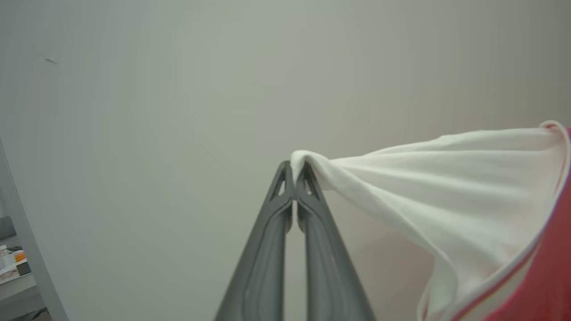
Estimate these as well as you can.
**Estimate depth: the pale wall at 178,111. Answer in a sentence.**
The image puts the pale wall at 178,111 at a depth of 382 mm.

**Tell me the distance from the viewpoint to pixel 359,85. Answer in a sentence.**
The range from the camera to pixel 359,85 is 392 mm.

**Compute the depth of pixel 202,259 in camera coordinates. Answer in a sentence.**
The range from the camera to pixel 202,259 is 426 mm.

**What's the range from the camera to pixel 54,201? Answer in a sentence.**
In camera coordinates, pixel 54,201 has a depth of 392 mm.

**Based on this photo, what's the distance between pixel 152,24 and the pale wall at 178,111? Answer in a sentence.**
The direct distance between pixel 152,24 and the pale wall at 178,111 works out to 162 mm.

